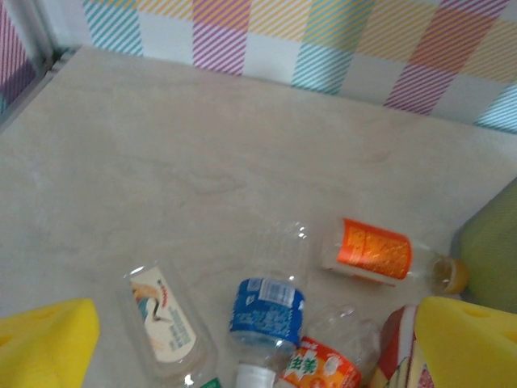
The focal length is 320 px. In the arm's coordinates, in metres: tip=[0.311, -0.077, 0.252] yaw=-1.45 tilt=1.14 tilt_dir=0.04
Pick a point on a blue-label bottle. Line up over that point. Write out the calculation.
Blue-label bottle: at (266, 311)
Going straight down, the gripper lands: below the image
Error right in the image ≈ 0.038 m
Error up in the image ≈ 0.059 m
Image right, in the arm's axes = (cos(yaw), sin(yaw)) = (cos(-1.45), sin(-1.45)) = (0.121, -0.993)
Image up, in the arm's axes = (-sin(yaw), cos(yaw)) = (0.993, 0.121)
Move = error right * image right + error up * image up = 0.038 * (0.121, -0.993) + 0.059 * (0.993, 0.121) = (0.063, -0.031) m
Goal = tip + move = (0.311, -0.077) + (0.063, -0.031) = (0.374, -0.108) m
Distance to move = sqrt(0.063^2 + (-0.031)^2) = 0.070 m
Lined up before moving (within 0.02 m)? 0.070 >= 0.02, so no
